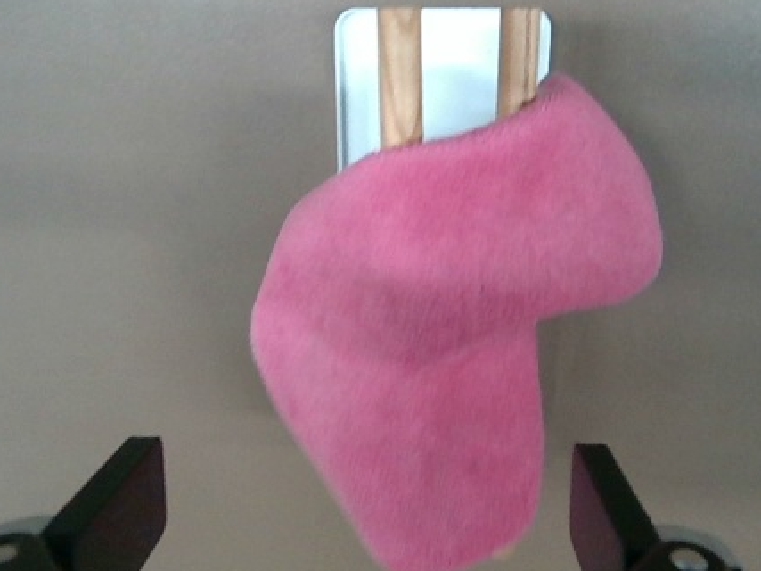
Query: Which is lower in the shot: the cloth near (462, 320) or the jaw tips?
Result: In the shot, the jaw tips appear lower than the cloth near (462, 320).
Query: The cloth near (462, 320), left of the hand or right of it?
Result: I'm going with right.
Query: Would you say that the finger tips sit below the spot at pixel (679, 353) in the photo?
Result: Yes.
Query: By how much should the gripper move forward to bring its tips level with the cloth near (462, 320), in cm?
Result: 8.6 centimeters forward.
